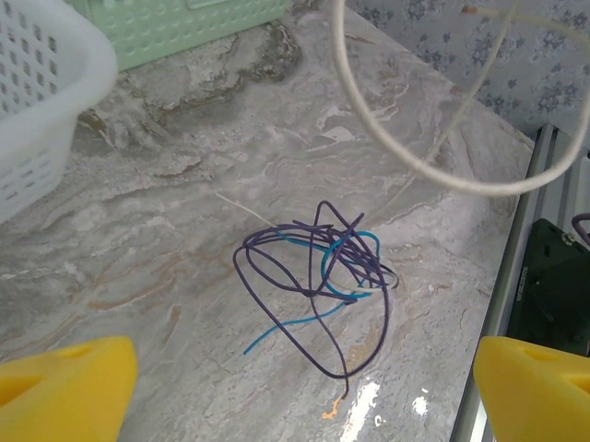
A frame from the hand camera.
Query: For a person standing where the camera is and facing the same way, which hand, left or right, is farther from the white basket at [58, 62]?
Result: Right.
Query: After a vertical flip of this frame, where would the white basket at [58, 62] appear: left or right?
Result: Left.
Query: Which direction, right or left, would the marble travel in this view if relocated to the gripper's other side?
Result: Right.
Query: Drag the teal basket at [146, 31] horizontally toward the nearest side edge of the frame. Which of its sides is at the back, right or left?
Result: Right.
